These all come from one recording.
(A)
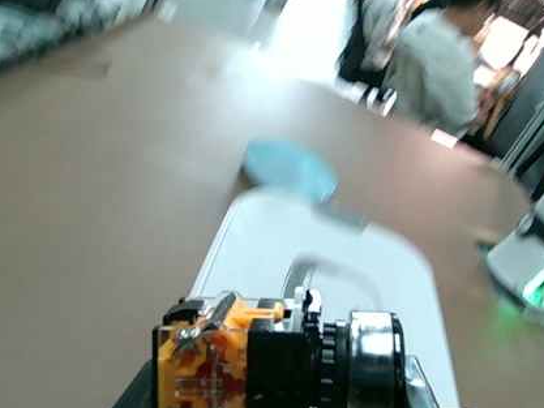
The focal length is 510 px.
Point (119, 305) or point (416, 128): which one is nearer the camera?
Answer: point (119, 305)
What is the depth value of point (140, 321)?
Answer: 565 millimetres
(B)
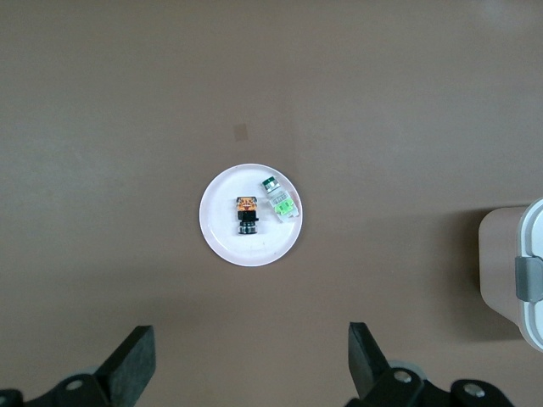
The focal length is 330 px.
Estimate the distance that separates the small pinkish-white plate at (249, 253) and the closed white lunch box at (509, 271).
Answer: 433 millimetres
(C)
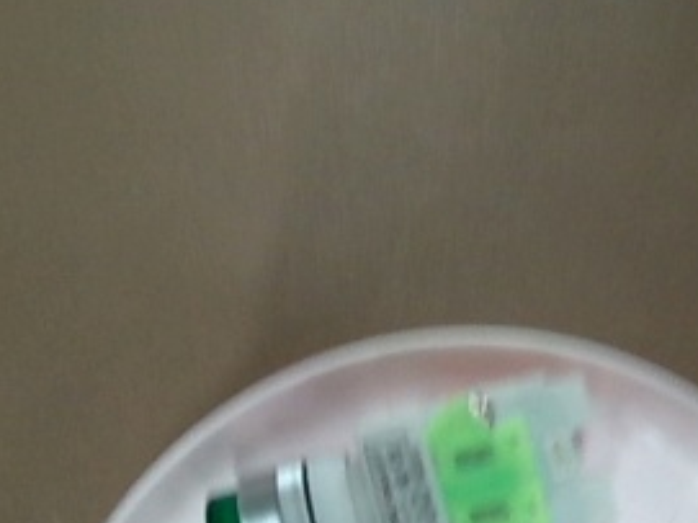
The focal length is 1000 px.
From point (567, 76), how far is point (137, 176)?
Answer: 102 millimetres
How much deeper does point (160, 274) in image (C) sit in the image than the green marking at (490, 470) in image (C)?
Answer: 41 millimetres
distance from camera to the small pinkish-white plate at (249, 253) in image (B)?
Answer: 608 millimetres
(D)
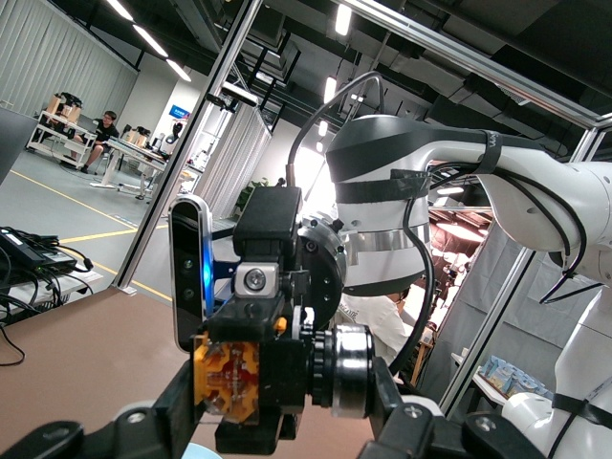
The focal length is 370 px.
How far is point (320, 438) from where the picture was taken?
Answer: 946 millimetres
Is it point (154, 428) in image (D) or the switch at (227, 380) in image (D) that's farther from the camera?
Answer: the switch at (227, 380) in image (D)
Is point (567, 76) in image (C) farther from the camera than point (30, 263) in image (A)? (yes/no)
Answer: no
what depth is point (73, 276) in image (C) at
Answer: 236 millimetres
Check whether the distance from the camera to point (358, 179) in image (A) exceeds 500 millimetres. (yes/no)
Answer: yes
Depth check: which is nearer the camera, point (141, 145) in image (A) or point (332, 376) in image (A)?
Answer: point (332, 376) in image (A)
